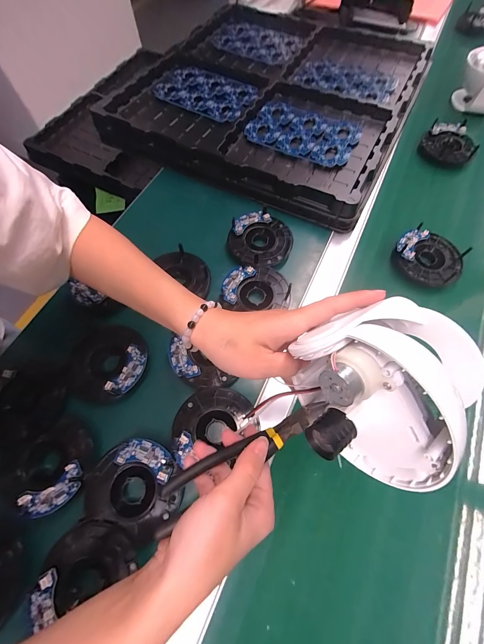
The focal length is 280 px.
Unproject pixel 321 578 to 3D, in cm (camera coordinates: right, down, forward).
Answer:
(8.3, 26.8, 29.3)

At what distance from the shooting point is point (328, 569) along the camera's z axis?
0.970ft

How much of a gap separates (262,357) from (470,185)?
23.73 inches

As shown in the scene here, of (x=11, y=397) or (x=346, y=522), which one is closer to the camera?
(x=346, y=522)

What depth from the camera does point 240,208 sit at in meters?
0.483

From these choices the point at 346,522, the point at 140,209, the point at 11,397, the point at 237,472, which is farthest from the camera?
the point at 140,209

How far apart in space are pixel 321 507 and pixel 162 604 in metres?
0.216

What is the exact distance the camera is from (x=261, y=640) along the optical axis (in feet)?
0.887

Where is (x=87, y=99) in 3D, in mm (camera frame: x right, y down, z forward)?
(-470, -680, 856)

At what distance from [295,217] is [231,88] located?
352 millimetres

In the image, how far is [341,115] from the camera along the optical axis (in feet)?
1.890

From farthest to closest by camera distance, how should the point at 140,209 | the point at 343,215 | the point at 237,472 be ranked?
the point at 140,209 > the point at 343,215 > the point at 237,472

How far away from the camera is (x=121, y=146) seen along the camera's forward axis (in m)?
0.557

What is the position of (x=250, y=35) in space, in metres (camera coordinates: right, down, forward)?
(0.021, -0.698, 0.682)

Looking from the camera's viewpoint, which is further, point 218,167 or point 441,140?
point 441,140

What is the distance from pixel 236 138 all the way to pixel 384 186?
12.11 inches

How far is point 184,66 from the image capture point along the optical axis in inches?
24.55

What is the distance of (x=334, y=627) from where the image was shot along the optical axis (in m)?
0.276

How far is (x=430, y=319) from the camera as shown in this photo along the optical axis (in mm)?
199

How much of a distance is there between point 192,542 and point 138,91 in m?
0.787

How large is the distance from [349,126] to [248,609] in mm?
744

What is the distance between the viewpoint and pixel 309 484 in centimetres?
32.4

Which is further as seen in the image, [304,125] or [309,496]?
[304,125]
